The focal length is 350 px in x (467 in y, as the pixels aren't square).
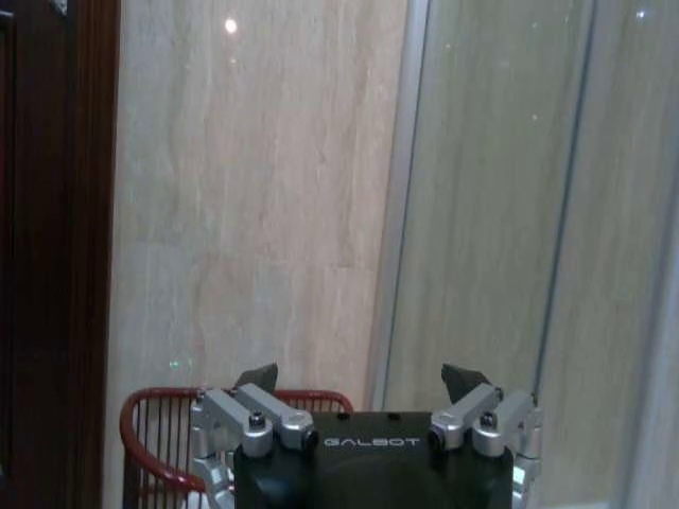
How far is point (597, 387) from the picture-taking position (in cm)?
33.9

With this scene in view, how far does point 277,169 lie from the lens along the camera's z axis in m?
0.65

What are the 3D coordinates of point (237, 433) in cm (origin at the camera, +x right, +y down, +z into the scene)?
(-4.4, 5.3, 14.0)

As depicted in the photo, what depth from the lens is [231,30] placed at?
60.0 cm

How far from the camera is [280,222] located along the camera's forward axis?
65.9 centimetres

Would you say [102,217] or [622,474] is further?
[102,217]

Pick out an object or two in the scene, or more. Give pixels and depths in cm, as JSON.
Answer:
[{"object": "wall", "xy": [254, 190], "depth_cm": 64.0}]

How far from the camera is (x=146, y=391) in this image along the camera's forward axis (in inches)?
24.29

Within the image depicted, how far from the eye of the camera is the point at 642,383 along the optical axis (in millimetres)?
314

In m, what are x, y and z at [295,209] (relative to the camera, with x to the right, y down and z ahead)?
(-0.095, -0.073, 0.665)

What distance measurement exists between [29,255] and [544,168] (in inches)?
33.64

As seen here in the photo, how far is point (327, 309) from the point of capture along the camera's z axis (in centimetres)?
70.3

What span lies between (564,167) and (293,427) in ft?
1.21

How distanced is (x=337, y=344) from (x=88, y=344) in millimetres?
443

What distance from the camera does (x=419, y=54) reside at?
0.66 meters

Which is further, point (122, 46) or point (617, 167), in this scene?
point (122, 46)

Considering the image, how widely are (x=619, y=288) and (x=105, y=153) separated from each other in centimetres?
70.2

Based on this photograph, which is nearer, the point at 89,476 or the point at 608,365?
the point at 608,365
